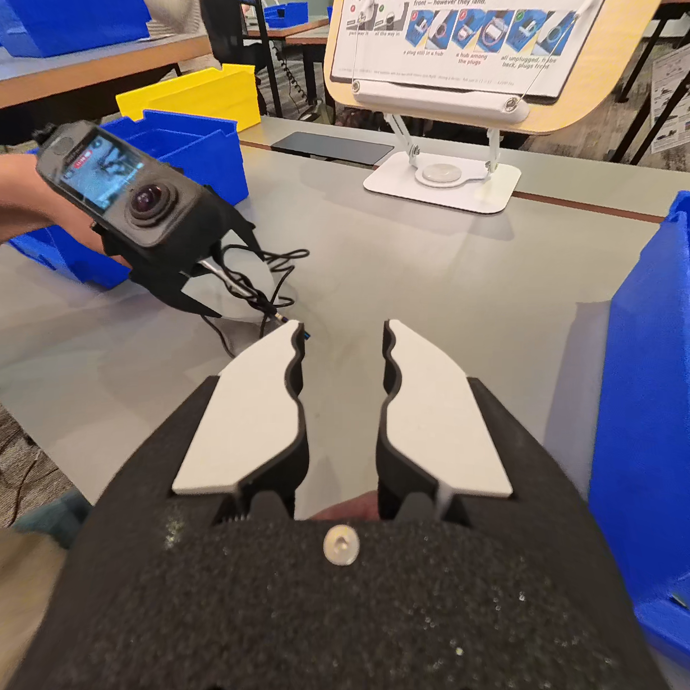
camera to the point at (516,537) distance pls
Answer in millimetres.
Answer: about 54mm
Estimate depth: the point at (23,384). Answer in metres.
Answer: about 0.281m
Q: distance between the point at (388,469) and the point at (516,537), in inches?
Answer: about 1.1in
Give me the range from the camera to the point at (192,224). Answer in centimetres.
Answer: about 13.6cm
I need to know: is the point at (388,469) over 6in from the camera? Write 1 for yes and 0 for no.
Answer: 0
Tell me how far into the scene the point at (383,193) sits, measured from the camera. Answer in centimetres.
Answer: about 46.2cm
